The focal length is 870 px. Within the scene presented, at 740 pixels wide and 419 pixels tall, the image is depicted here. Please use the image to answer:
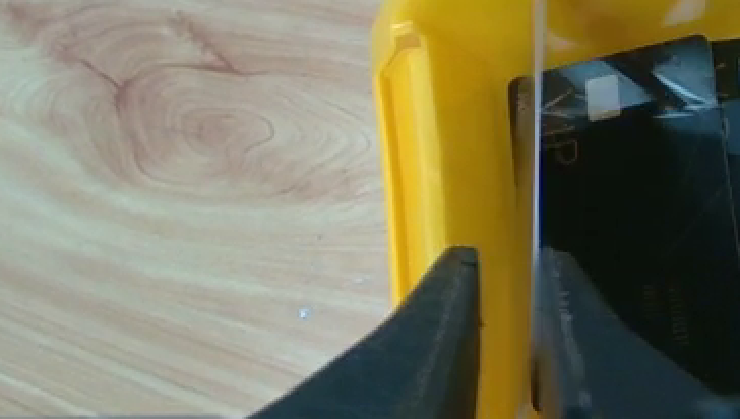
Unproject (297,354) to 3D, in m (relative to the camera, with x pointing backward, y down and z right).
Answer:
(-0.251, 0.040, -0.019)

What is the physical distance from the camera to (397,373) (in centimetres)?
9.3

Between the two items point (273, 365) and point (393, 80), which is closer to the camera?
point (393, 80)

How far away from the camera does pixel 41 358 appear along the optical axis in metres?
0.294

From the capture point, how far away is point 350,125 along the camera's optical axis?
0.841ft

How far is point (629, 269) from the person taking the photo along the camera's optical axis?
20.0 centimetres

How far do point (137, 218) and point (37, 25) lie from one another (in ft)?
0.285

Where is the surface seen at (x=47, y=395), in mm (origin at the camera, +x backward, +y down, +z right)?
(-290, 57, -97)

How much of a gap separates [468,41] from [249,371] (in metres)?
0.117

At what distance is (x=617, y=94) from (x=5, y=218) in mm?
210

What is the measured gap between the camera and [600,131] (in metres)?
0.208

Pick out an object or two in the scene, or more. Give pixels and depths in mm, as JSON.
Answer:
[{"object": "thin credit card", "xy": [537, 125], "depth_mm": 213}]

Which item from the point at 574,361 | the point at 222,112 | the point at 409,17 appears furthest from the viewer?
the point at 222,112

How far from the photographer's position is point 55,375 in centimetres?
29.0

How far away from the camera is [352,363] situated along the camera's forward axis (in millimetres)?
97

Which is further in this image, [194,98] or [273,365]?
[194,98]

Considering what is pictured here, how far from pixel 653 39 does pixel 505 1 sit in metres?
0.044

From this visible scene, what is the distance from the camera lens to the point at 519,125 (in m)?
0.215
